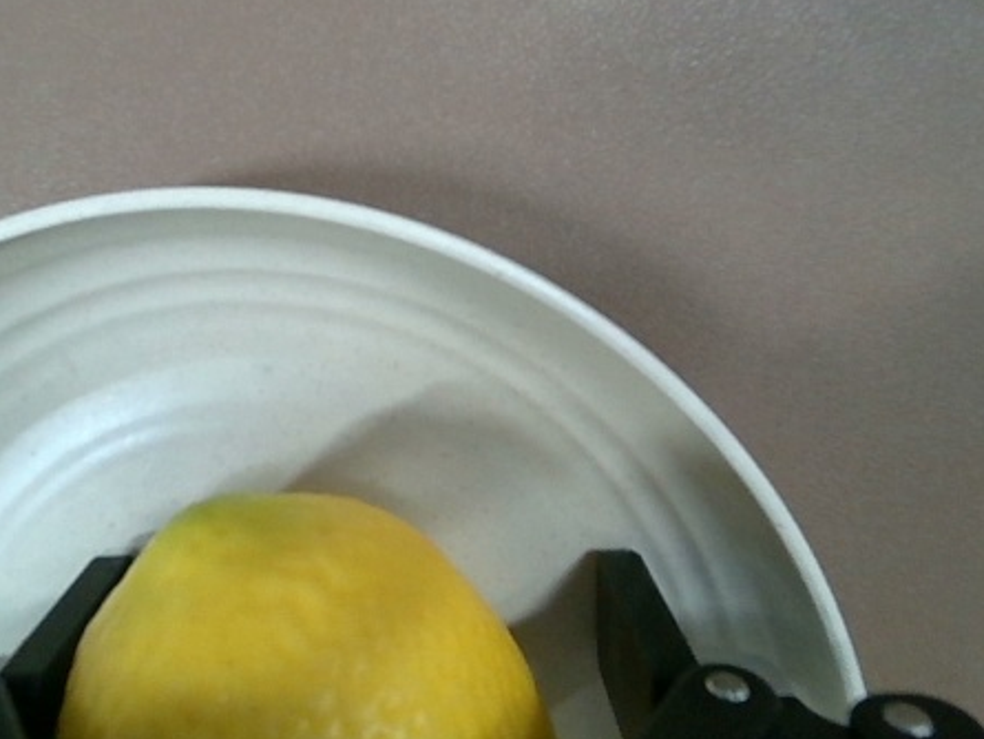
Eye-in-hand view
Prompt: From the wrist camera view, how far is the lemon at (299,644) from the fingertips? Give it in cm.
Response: 7.2 centimeters

